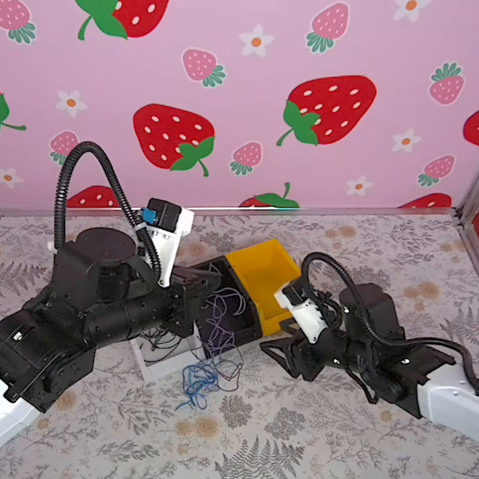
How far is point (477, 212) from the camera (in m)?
1.240
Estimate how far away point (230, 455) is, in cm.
87.3
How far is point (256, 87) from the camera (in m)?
1.023
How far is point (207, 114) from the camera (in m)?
1.078
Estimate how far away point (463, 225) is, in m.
1.253
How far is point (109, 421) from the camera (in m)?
0.913
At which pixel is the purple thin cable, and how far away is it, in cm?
(201, 304), 61.6 cm
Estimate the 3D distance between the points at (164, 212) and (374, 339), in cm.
31.6
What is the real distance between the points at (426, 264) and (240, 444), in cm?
59.3
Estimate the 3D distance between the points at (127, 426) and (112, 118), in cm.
62.0
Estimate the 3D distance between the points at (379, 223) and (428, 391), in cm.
70.0
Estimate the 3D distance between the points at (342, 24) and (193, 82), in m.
0.295
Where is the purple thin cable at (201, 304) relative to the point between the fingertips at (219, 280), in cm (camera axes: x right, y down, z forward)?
-2.2, 2.8, -2.9
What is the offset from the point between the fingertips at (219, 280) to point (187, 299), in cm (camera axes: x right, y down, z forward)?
-3.8, 1.7, -9.8
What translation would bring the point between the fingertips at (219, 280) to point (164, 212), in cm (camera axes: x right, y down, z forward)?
-6.3, -7.6, -9.9
